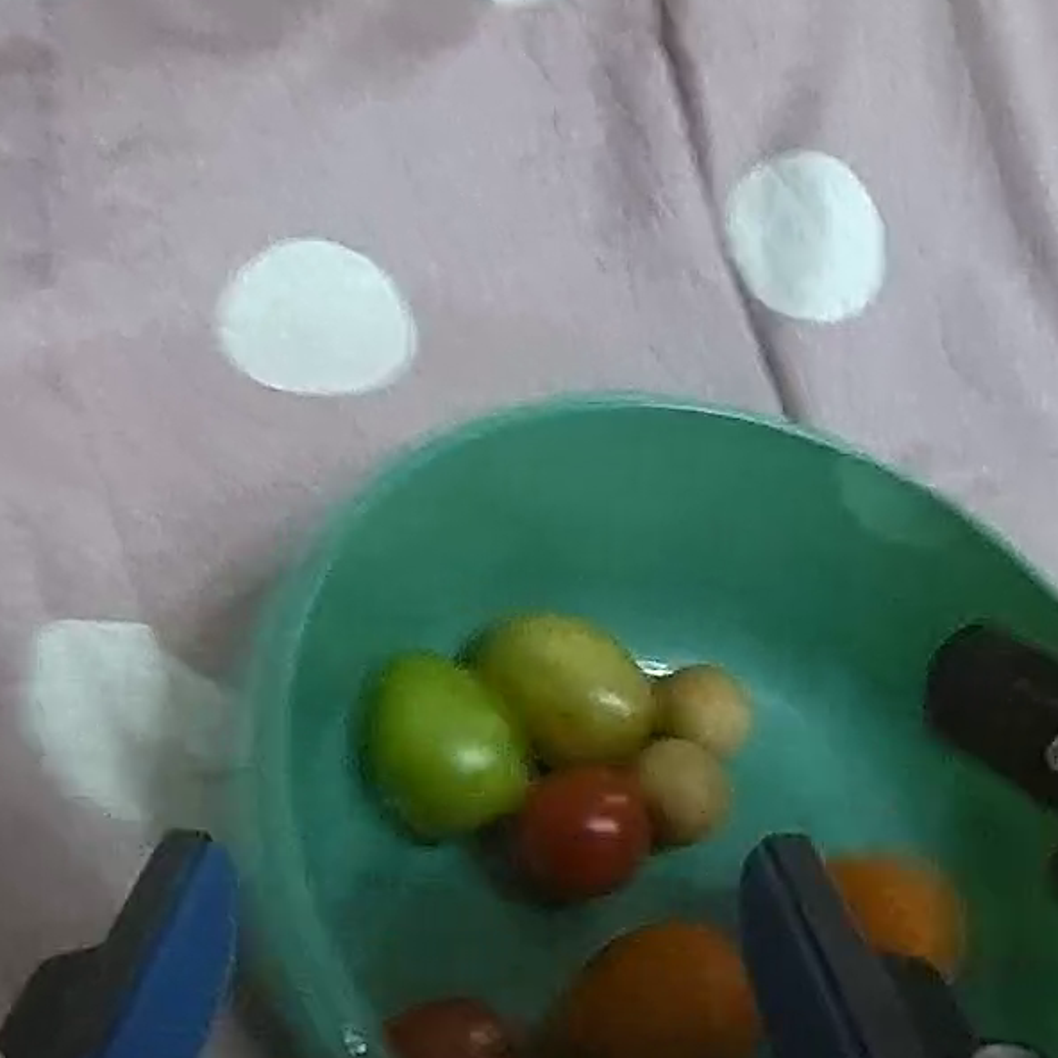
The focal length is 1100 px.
How wide is the red tomato located at column 581, row 828, for grasping purposes in centimeters? Round it. Answer in a sentence.
Answer:
A gripper closing on the red tomato located at column 581, row 828 needs an opening of about 3 centimetres.
Where along the depth axis is the green bowl, counting from the camera in centimeters? Round it. Answer in a sentence.
Answer:
The depth of the green bowl is 28 centimetres.
From the camera, how far is the red tomato located at column 581, row 828 in centimeters? Round it. Answer in a sentence.
Answer:
From the lens, the red tomato located at column 581, row 828 is about 23 centimetres away.
Now find how far the red tomato located at column 581, row 828 is from the green bowl located at column 699, row 569. I need it in centimeters. Round it. Answer in a sentence.
Answer:
The green bowl located at column 699, row 569 and the red tomato located at column 581, row 828 are 8 centimetres apart.
